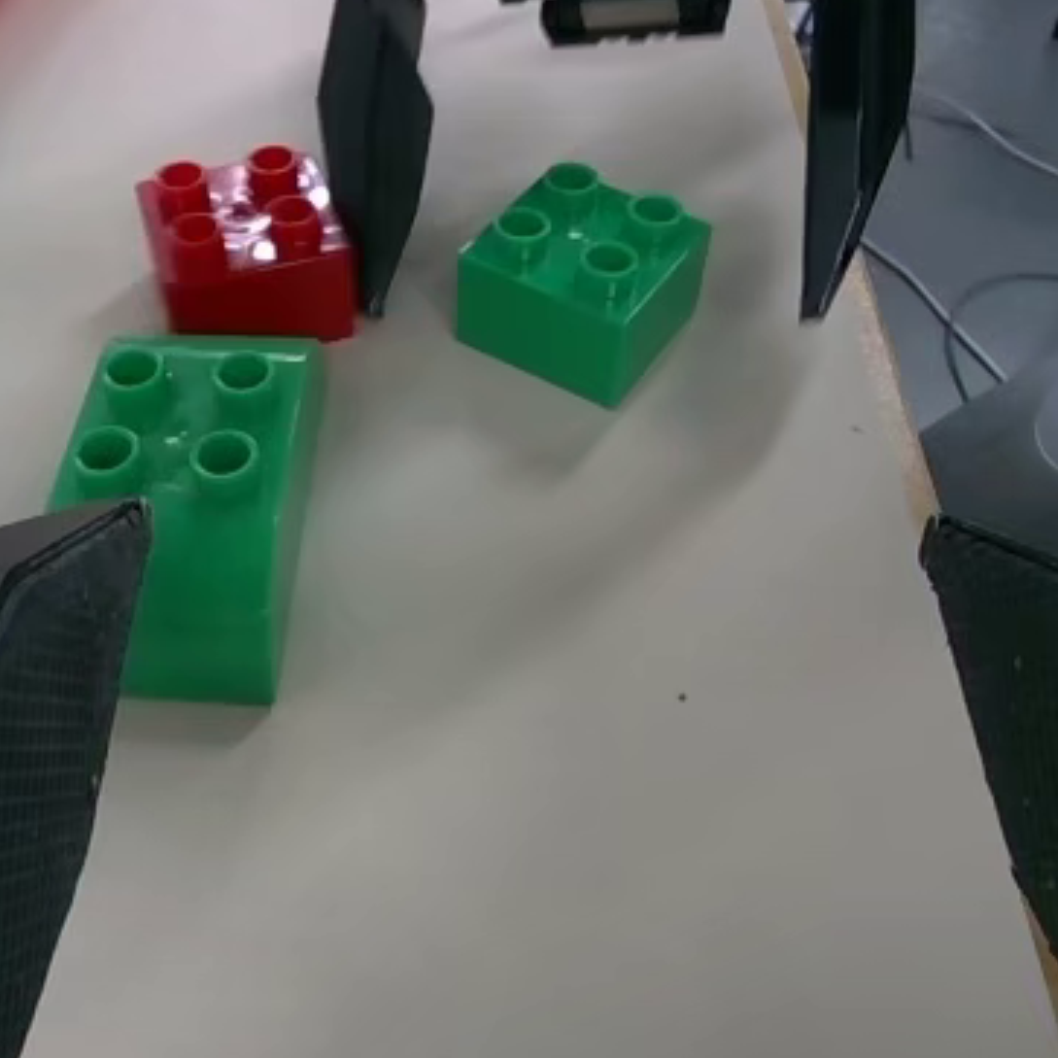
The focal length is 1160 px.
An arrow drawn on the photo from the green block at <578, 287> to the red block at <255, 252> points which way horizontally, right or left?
Left
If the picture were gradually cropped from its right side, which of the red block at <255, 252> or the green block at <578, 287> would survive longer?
The red block
